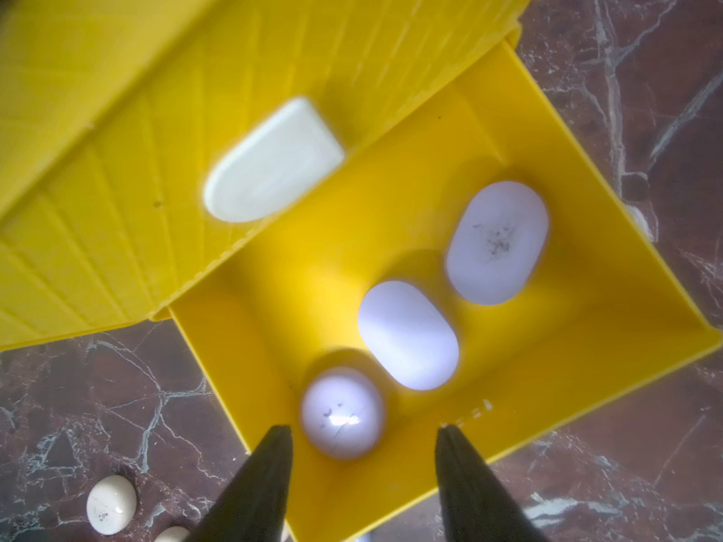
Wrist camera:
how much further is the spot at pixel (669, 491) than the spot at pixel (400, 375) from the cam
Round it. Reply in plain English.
It's 6 cm farther away.
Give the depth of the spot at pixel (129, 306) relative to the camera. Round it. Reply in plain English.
It's about 11 cm away.
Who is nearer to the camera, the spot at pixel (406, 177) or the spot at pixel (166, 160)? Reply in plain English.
It's the spot at pixel (166, 160).
